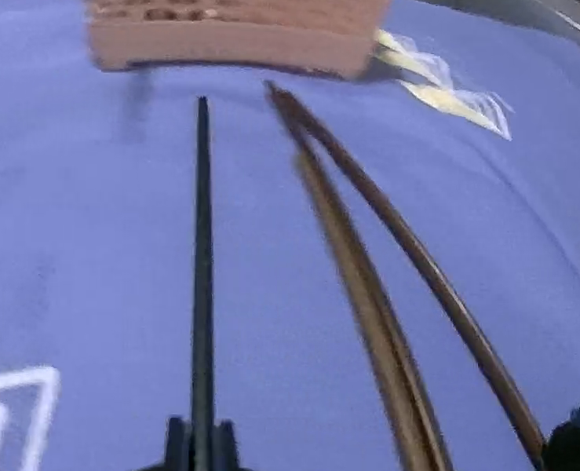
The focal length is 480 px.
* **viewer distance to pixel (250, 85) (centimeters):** 23.5
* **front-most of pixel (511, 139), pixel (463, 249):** pixel (463, 249)
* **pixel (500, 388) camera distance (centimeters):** 15.4
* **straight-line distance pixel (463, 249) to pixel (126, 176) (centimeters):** 13.8
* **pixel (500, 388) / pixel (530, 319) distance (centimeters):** 4.3
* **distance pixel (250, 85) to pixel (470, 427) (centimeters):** 18.1
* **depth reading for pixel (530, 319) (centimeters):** 18.3
